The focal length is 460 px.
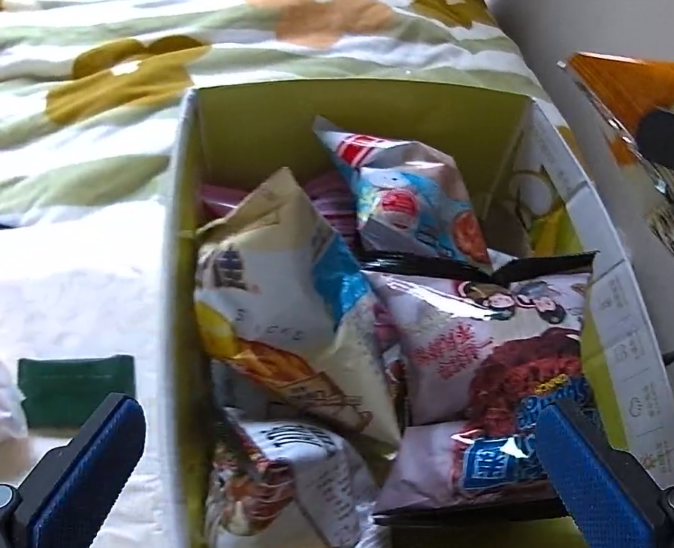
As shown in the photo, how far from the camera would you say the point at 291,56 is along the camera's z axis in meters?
0.80

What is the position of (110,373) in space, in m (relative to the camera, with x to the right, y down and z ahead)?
(-0.165, 0.072, 0.302)

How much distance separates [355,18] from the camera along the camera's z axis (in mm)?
861

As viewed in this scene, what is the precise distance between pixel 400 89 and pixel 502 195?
13.3 centimetres

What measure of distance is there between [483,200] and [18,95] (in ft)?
2.67

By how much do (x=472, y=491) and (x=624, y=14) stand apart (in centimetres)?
103.1

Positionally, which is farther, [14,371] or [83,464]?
[14,371]

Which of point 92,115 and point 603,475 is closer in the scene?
point 603,475

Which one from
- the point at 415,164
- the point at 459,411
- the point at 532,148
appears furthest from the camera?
the point at 532,148

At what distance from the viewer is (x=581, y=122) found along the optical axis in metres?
0.94

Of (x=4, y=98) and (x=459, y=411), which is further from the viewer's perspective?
(x=4, y=98)

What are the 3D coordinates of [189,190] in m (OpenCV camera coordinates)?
(-0.085, -0.048, 0.254)

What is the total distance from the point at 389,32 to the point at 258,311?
866mm

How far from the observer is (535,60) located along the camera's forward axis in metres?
1.09

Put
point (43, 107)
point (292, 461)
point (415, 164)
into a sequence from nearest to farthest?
point (292, 461) < point (415, 164) < point (43, 107)

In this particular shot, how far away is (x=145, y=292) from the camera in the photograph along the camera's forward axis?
34.2cm

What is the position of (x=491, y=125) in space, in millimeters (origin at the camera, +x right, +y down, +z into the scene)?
(123, -119, 344)

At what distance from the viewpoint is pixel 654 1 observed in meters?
0.64

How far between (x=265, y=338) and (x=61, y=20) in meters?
0.94

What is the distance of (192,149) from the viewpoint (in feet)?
0.89

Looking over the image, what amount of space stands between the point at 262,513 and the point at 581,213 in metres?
0.27

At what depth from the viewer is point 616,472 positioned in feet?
0.24

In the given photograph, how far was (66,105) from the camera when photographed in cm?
65.5
